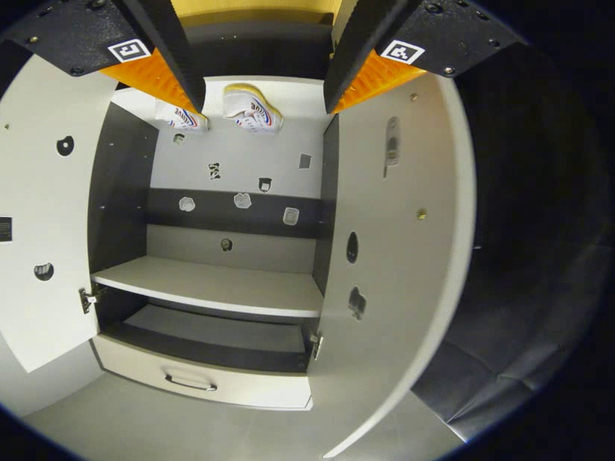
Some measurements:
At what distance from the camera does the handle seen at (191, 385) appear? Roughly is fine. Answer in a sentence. The handle seen at (191, 385) sits 37 centimeters from the camera.
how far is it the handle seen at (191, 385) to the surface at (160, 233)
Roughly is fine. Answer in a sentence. The surface at (160, 233) lies at a distance from the handle seen at (191, 385) of about 48 centimeters.
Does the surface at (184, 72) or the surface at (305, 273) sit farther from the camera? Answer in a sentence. Of the surface at (184, 72) and the surface at (305, 273), the one farther from the camera is the surface at (305, 273).
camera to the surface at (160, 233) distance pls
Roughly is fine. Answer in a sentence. The depth at the surface at (160, 233) is 59 centimeters.
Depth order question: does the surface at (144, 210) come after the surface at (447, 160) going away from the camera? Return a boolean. true
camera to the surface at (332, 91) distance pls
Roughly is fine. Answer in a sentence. Relative to the camera, the surface at (332, 91) sits at a depth of 12 centimeters.
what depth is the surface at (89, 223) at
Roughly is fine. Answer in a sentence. The photo places the surface at (89, 223) at a depth of 31 centimeters.
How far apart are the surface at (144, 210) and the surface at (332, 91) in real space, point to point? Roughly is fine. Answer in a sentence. The surface at (332, 91) lies at a distance from the surface at (144, 210) of about 66 centimeters.
